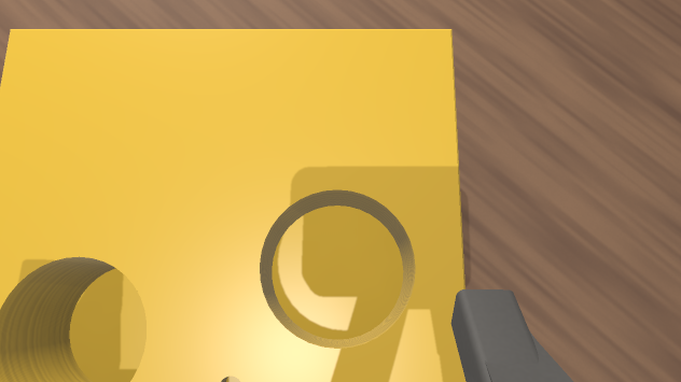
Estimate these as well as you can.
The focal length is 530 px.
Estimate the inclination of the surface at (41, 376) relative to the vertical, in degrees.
0 degrees
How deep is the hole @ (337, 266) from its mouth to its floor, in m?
0.03 m
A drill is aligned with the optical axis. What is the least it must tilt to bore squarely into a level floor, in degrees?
11 degrees
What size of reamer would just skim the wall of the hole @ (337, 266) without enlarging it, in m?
0.05 m
